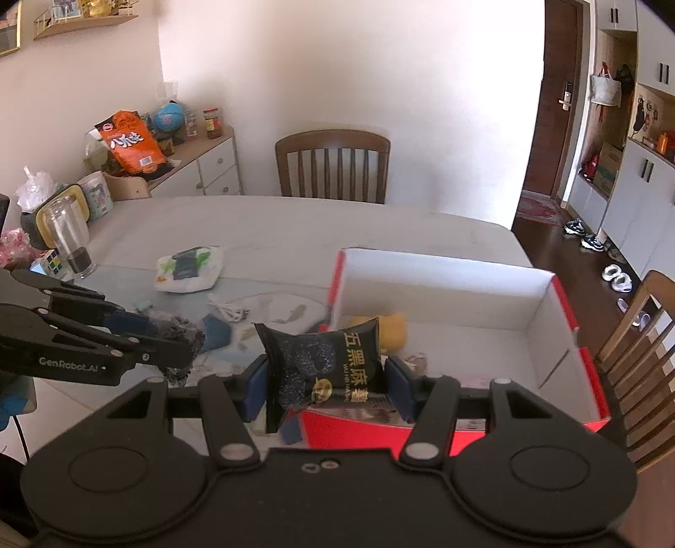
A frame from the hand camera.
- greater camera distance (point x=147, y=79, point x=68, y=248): point x=147, y=79
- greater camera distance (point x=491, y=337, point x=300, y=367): point x=491, y=337
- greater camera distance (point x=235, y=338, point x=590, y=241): point x=590, y=241
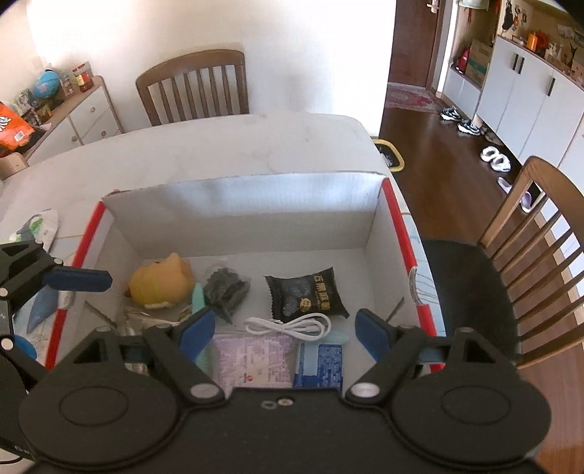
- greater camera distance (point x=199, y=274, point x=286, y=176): point x=199, y=274
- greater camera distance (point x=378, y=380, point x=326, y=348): point x=326, y=348
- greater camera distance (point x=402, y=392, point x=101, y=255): point x=101, y=255
